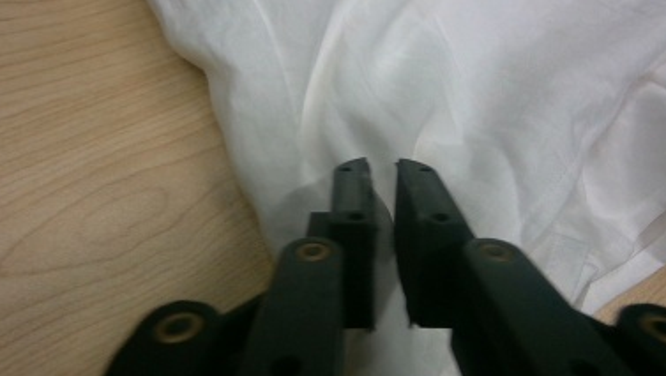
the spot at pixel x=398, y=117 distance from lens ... 12.1 cm
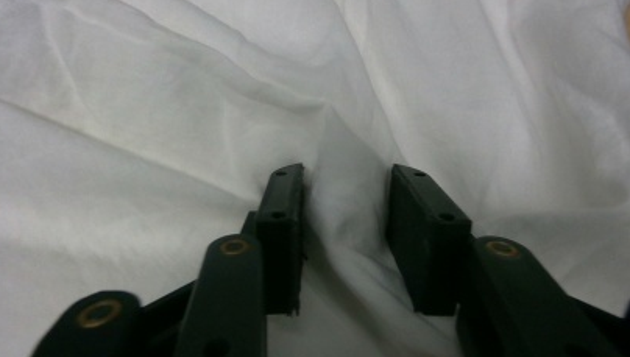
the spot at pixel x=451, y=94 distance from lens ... 14.5 cm
